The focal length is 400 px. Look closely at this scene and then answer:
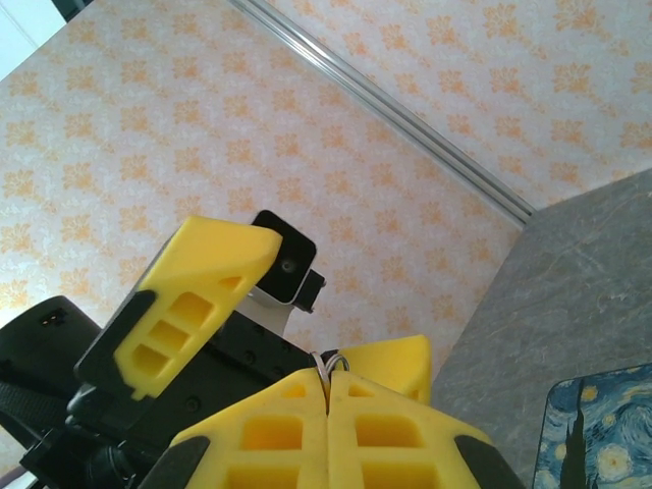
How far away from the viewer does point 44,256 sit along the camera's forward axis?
2.187 ft

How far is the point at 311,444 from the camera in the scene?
6.2cm

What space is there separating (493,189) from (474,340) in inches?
12.74

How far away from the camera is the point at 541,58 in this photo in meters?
0.539

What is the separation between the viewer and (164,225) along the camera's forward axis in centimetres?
70.7

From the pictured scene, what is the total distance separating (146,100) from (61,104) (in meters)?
0.146

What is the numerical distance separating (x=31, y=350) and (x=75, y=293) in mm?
550

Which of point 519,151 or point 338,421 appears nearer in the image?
point 338,421

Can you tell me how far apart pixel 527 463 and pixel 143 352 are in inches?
16.55

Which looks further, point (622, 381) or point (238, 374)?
point (622, 381)

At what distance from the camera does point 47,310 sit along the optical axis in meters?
0.207

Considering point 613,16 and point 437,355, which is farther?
point 437,355

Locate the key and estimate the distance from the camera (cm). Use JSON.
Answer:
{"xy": [323, 375], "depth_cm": 8.7}

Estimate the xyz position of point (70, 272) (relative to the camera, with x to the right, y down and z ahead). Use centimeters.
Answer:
(-43.9, 5.3, 66.8)

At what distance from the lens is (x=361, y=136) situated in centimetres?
80.3

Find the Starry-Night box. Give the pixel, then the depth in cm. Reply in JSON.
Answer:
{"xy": [601, 433], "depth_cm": 26.2}

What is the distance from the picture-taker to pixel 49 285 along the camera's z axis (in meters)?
0.660

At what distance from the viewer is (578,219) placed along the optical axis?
0.612 meters

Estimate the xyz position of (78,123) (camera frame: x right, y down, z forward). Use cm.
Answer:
(-45.7, -21.3, 71.7)
